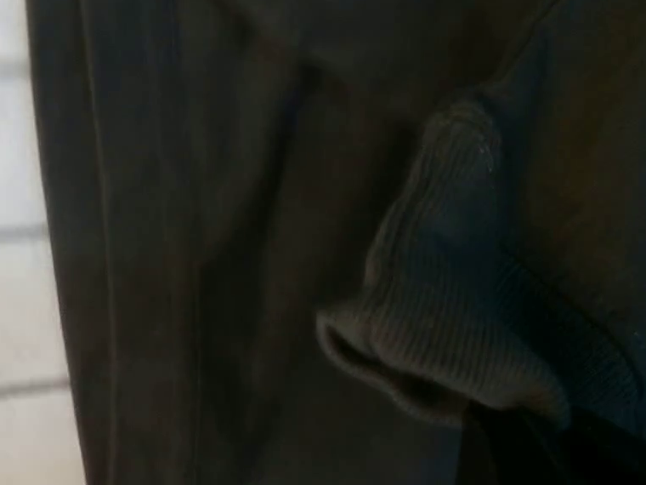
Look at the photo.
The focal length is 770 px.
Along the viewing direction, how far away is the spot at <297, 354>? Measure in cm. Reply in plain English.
In camera coordinates, the spot at <297, 354> has a depth of 19.8 centimeters.

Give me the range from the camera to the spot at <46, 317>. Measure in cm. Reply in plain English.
The spot at <46, 317> appears at a camera distance of 17.9 centimeters.

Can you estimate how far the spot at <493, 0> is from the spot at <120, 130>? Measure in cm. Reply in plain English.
The Euclidean distance from the spot at <120, 130> to the spot at <493, 0> measures 9.1 centimeters.

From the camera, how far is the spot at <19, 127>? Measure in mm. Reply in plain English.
The camera is separated from the spot at <19, 127> by 171 millimeters.

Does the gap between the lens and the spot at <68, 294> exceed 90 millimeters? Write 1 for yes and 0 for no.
1

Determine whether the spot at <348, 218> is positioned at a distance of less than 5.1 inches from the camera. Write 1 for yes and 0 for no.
0

